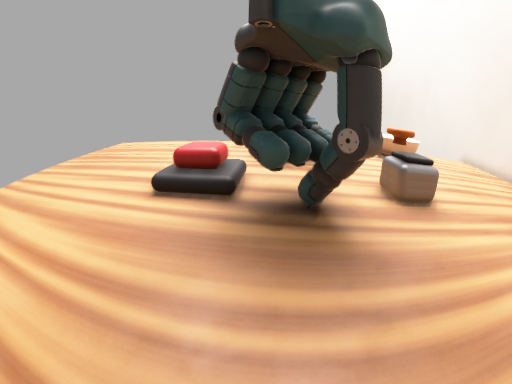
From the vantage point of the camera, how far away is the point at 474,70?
443mm

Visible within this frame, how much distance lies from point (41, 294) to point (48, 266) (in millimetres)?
30

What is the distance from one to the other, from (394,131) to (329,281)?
19.3cm

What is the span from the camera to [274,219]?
19.3 centimetres

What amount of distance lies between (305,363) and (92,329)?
9.6 centimetres

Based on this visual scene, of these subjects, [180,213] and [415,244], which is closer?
[415,244]

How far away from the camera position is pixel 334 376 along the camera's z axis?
0.065 metres

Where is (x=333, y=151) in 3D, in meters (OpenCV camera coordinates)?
(0.059, -0.031, 0.168)

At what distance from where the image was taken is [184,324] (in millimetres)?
90

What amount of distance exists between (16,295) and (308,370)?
16.7 cm

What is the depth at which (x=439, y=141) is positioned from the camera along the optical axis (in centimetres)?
71.2

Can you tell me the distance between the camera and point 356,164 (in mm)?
164

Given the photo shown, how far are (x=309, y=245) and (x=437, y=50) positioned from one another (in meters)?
1.057

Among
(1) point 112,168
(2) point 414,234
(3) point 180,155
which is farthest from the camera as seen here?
(1) point 112,168

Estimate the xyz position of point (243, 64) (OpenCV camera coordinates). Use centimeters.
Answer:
(-1.0, -10.3, 16.7)

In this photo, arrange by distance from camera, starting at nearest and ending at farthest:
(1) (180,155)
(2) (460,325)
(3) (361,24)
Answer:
(2) (460,325) → (3) (361,24) → (1) (180,155)

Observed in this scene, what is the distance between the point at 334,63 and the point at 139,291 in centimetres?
21.7

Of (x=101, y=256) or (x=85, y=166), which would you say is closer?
(x=101, y=256)

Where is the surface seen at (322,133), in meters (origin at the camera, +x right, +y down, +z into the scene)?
(0.069, -0.061, 0.227)

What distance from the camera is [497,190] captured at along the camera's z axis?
0.950ft

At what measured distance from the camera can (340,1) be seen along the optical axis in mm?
115

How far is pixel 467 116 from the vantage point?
528 millimetres

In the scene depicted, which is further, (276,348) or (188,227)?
(188,227)
